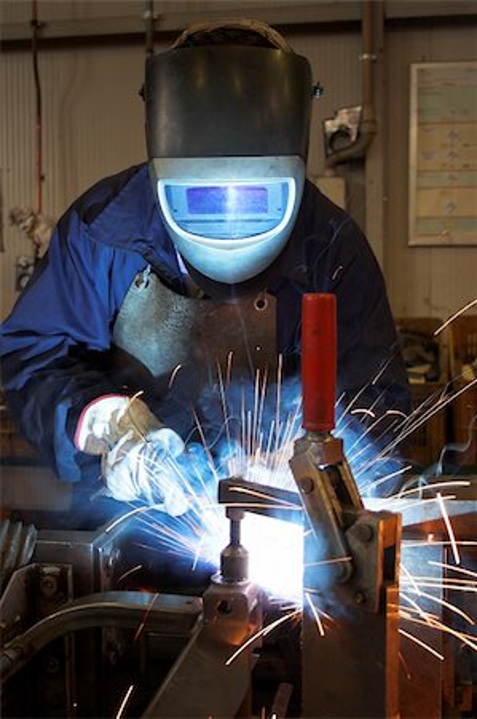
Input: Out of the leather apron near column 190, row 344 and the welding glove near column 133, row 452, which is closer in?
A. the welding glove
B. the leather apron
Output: A.
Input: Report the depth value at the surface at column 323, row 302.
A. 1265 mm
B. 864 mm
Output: A.
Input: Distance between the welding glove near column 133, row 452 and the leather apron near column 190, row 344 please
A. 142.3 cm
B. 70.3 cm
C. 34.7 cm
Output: C.
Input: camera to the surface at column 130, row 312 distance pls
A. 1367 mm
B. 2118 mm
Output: B.
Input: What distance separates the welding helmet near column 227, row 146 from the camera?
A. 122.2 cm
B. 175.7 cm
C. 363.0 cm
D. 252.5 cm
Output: B.
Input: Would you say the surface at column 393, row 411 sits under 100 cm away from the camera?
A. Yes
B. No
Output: B.
